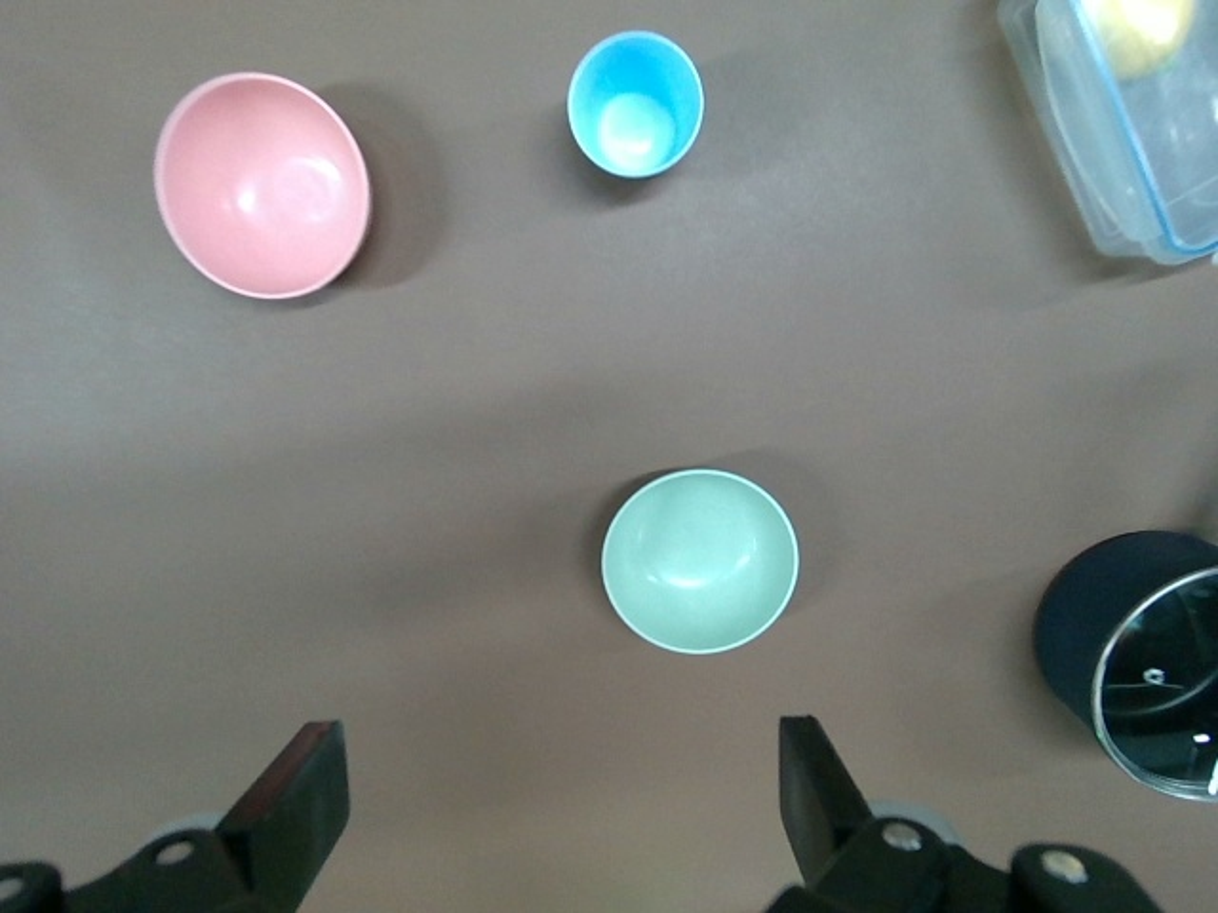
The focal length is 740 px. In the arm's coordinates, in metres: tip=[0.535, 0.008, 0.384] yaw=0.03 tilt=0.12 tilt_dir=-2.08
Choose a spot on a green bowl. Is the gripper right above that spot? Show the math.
Green bowl: at (699, 560)
Where the gripper would land: (626, 425)
Gap right in the image ~ 0.054 m
Gap up in the image ~ -0.103 m
Image right, in the arm's axes = (cos(yaw), sin(yaw)) = (cos(0.03), sin(0.03)) = (1.000, 0.030)
Image up, in the arm's axes = (-sin(yaw), cos(yaw)) = (-0.030, 1.000)
Move = gap right * image right + gap up * image up = 0.054 * (1.000, 0.030) + (-0.103) * (-0.030, 1.000) = (0.057, -0.101) m
Target = tip + move = (0.535, 0.008) + (0.057, -0.101) = (0.592, -0.093) m
Length of the move = sqrt(0.057**2 + (-0.101)**2) = 0.116 m
Lined up (within 0.02 m)? 0.116 >= 0.02, so no
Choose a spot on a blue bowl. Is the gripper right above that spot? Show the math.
Blue bowl: at (636, 86)
Where the gripper would land: (626, 425)
Gap right in the image ~ 0.009 m
Gap up in the image ~ 0.226 m
Image right, in the arm's axes = (cos(yaw), sin(yaw)) = (cos(0.03), sin(0.03)) = (1.000, 0.030)
Image up, in the arm's axes = (-sin(yaw), cos(yaw)) = (-0.030, 1.000)
Move = gap right * image right + gap up * image up = 0.009 * (1.000, 0.030) + 0.226 * (-0.030, 1.000) = (0.002, 0.226) m
Target = tip + move = (0.535, 0.008) + (0.002, 0.226) = (0.537, 0.234) m
Length of the move = sqrt(0.002**2 + 0.226**2) = 0.226 m
Lined up (within 0.02 m)? 0.226 >= 0.02, so no
